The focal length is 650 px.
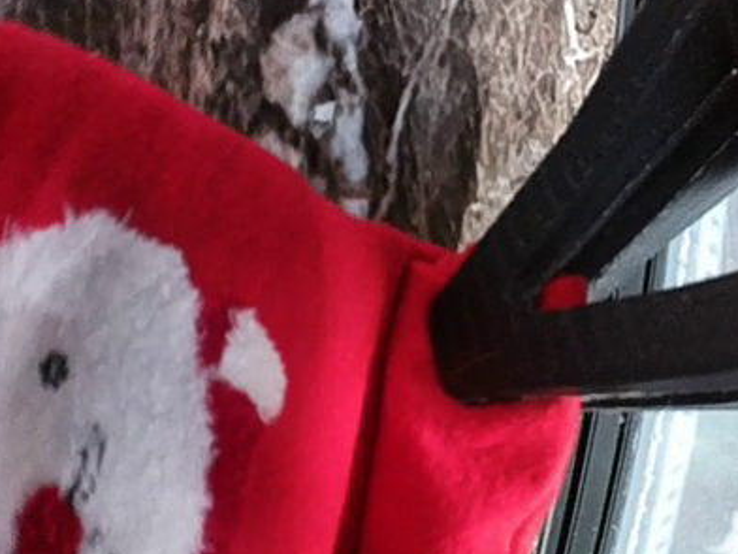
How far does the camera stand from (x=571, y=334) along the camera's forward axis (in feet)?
0.24

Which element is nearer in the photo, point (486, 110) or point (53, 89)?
point (53, 89)

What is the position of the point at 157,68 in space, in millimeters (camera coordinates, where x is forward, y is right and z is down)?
(67, -24, -23)

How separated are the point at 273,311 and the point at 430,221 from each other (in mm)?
38

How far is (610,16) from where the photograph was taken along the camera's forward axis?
0.498 feet

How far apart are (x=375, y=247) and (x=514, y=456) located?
1.34 inches

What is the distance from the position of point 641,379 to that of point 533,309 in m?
0.02

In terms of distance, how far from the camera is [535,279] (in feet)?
0.26

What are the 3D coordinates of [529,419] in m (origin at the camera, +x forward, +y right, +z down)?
(0.083, 0.021, 0.019)

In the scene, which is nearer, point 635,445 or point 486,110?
point 486,110

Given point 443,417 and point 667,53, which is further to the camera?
point 443,417

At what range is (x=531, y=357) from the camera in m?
0.08

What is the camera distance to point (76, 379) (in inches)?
2.33

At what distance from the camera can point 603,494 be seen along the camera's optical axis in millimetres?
175

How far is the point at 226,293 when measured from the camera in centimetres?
7.1

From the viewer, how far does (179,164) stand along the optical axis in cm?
6.5

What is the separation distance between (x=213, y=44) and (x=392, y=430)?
0.181ft

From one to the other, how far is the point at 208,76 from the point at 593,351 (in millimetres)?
55

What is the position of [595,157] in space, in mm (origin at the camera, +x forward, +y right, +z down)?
(71, 26, -14)

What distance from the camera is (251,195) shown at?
72 mm

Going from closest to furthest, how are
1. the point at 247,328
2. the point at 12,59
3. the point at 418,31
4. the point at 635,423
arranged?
the point at 12,59, the point at 247,328, the point at 418,31, the point at 635,423

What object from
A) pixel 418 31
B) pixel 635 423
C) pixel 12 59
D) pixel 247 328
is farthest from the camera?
pixel 635 423
